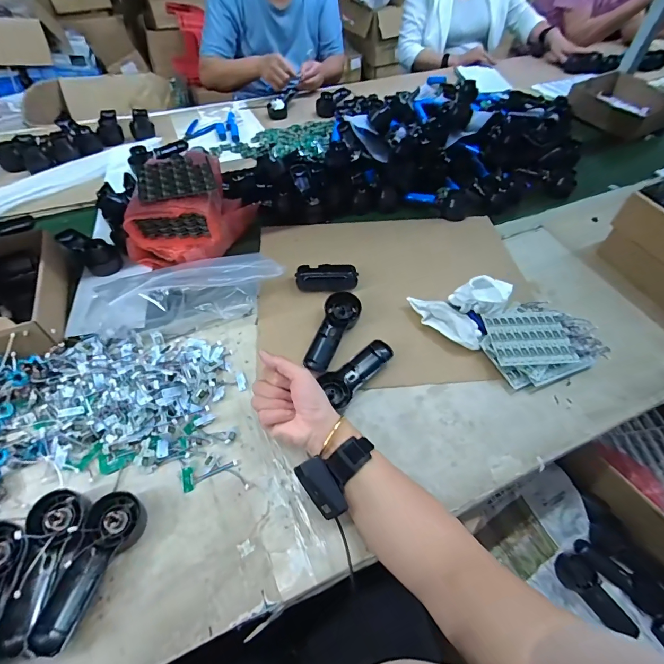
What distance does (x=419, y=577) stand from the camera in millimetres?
397

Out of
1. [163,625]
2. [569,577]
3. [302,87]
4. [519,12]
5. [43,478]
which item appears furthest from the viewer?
[519,12]

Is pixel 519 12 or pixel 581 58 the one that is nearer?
pixel 581 58

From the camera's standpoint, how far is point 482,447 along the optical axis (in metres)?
0.535

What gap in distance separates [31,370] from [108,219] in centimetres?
36.7

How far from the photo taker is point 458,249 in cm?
85.3

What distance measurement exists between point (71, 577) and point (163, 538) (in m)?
0.093

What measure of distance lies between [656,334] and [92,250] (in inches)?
40.70

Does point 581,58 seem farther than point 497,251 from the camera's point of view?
Yes

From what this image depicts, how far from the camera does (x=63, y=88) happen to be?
4.793 ft

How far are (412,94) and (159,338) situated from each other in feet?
3.206

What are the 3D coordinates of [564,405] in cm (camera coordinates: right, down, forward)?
(35.1, 11.2, 57.4)

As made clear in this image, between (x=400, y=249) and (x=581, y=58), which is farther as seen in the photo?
(x=581, y=58)

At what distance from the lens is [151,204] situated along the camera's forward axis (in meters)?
0.626

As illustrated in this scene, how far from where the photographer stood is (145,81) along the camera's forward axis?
4.971 feet

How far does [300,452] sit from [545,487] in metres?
0.589

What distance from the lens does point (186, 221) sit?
0.660 m

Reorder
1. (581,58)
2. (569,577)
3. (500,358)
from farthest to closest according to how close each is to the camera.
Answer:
(581,58) → (569,577) → (500,358)

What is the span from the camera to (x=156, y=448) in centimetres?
50.1

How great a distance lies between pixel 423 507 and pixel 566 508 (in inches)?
19.81

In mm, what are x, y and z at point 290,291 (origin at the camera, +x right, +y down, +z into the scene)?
(-75, -72, 685)

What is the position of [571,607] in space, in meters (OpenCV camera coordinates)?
(0.423, 0.486, 0.670)

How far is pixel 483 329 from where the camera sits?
62.2 cm
